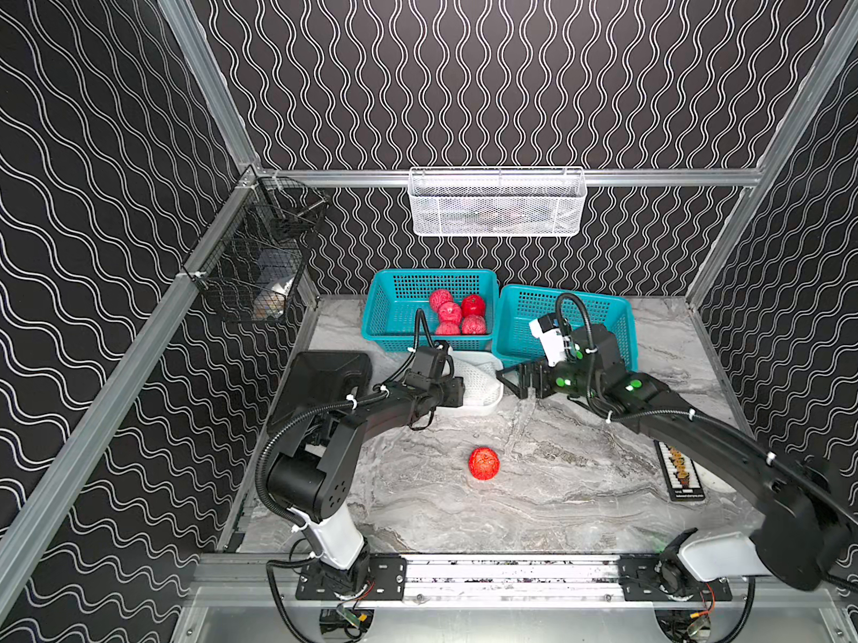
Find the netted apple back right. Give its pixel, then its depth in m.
(438, 298), 1.137 m
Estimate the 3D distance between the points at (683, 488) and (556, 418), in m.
0.305
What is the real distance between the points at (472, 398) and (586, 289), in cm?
55.6
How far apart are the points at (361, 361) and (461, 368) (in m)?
0.259
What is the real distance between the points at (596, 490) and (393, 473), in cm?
44.8
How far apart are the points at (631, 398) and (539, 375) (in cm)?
15.9
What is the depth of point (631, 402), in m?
0.573
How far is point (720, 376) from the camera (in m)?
1.111
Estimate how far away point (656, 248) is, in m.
1.136
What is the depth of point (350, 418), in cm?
51.5
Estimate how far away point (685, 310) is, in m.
1.204
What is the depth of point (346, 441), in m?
0.489
